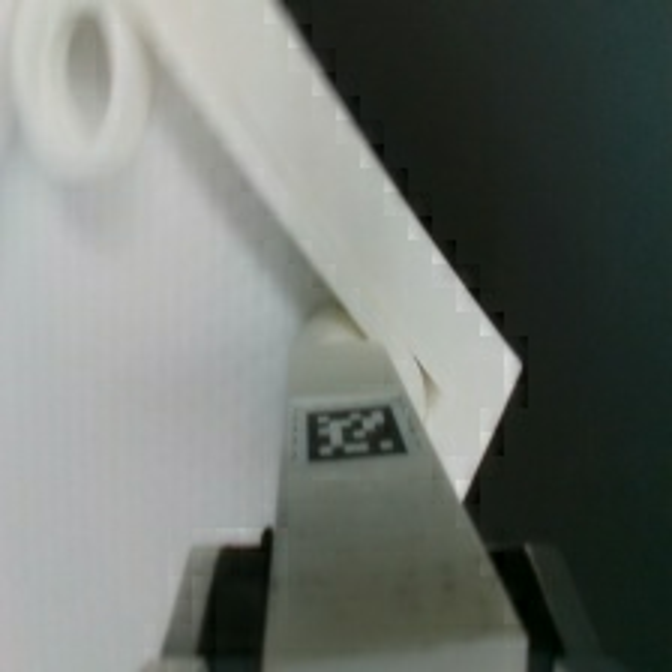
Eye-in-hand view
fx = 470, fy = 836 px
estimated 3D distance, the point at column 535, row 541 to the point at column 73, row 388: 190 millimetres
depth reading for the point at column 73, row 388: 181 millimetres
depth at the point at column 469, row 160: 180 millimetres
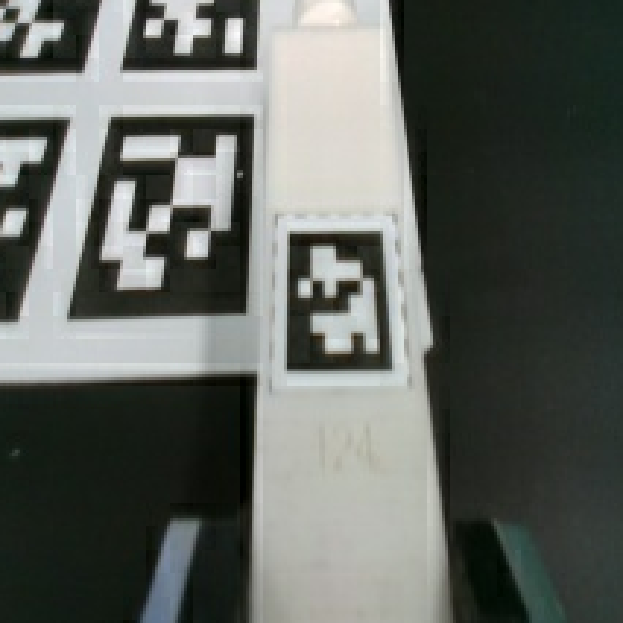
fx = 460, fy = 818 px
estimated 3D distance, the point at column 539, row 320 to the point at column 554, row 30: 82 millimetres
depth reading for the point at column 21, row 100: 160 millimetres
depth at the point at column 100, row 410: 117 millimetres
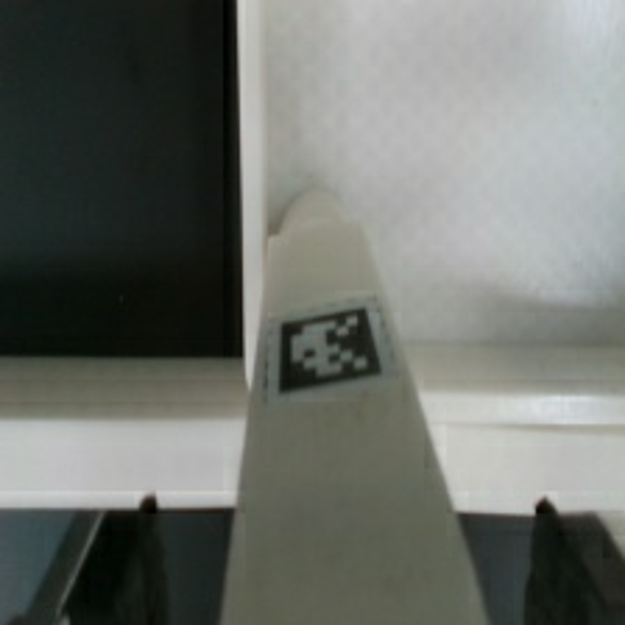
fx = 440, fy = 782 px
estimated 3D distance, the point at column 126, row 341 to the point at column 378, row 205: 105 millimetres
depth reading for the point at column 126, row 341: 179 millimetres
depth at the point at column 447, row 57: 160 millimetres
